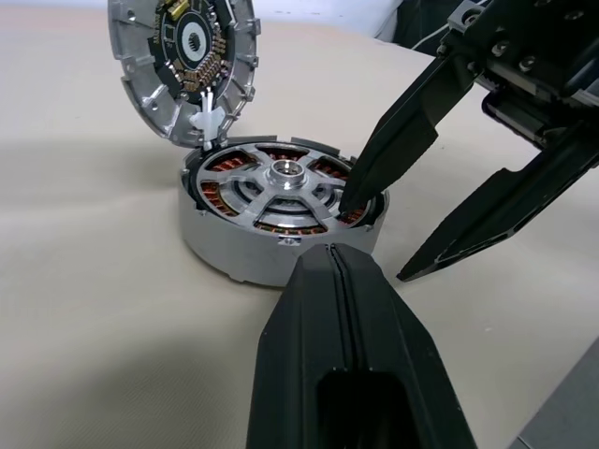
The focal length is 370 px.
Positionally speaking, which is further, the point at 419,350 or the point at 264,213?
the point at 264,213

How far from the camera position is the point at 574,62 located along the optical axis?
108 millimetres

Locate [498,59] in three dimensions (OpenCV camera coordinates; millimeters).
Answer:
(71, -60, 127)

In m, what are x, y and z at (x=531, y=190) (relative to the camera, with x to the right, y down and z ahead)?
(0.075, -0.012, 0.116)

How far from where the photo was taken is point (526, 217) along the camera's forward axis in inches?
4.64

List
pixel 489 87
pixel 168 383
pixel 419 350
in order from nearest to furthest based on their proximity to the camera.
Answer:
1. pixel 419 350
2. pixel 168 383
3. pixel 489 87

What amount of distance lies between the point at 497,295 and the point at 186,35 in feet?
0.581

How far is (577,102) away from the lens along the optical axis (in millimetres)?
111

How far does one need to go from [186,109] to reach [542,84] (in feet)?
0.447

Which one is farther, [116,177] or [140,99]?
[116,177]

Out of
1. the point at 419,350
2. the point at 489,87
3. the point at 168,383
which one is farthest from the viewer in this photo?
the point at 489,87

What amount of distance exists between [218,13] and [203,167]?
2.71 inches

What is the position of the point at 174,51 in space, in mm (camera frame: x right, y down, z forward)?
(-50, -72, 148)

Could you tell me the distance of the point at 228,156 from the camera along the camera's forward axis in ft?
0.588

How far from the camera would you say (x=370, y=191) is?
0.518 feet

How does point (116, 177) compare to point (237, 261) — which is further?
point (116, 177)

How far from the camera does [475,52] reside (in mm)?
132

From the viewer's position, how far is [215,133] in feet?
0.576

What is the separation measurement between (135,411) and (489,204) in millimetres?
125

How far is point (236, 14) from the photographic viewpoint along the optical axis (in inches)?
6.52

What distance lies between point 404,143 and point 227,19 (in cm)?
9.8

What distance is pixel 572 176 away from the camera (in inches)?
4.44

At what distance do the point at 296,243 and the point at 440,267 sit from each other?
0.056m
